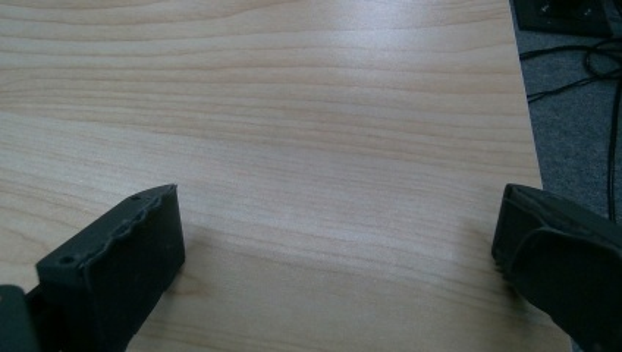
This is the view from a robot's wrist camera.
Operator: Tell me how far into the scene the spot at (104,157) sits, measured from the camera.
Robot: 13.2 centimetres
Operator: How far does the spot at (104,157) sit from the spot at (346,123)?
Robot: 10.2 centimetres
Operator: Is the spot at (524,24) more remote from the camera than the spot at (346,123)? Write 1 for yes and 0 for no.
Robot: 1
Operator: What's the distance from my viewpoint to the spot at (74,192)?
Robot: 12.6 centimetres
